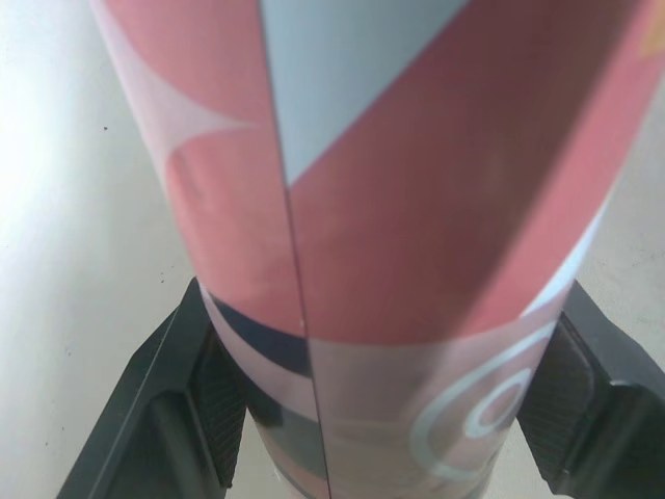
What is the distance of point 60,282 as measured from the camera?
13.6 centimetres

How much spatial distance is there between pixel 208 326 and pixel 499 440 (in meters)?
0.052

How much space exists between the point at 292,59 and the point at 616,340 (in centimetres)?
6.1

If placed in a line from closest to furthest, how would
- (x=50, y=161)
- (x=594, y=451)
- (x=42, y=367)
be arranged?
(x=594, y=451)
(x=42, y=367)
(x=50, y=161)

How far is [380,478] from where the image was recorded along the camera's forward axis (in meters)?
0.061

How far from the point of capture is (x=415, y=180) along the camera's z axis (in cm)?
4.3

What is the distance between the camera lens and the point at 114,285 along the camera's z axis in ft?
0.431

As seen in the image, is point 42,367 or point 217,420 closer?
point 217,420

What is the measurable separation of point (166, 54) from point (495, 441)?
0.073m

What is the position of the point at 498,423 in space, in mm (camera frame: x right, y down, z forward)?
(26, 27, 64)

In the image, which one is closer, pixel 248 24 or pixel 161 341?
pixel 248 24

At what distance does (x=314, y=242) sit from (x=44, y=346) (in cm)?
12.4

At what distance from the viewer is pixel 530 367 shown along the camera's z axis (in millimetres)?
62

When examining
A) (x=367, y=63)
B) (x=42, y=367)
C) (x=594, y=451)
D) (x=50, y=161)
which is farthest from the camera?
(x=50, y=161)

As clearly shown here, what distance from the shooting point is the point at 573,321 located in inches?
2.49

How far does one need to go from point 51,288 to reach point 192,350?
0.338ft

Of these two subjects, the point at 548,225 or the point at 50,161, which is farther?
the point at 50,161

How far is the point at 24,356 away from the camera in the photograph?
5.04 inches

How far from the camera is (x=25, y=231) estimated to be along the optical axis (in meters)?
0.145

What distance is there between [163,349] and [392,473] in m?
0.040

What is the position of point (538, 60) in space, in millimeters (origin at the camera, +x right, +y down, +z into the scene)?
(20, -18, 39)

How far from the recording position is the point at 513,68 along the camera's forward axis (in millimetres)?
38

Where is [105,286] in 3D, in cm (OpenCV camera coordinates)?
(-7.4, 1.2, 13.2)
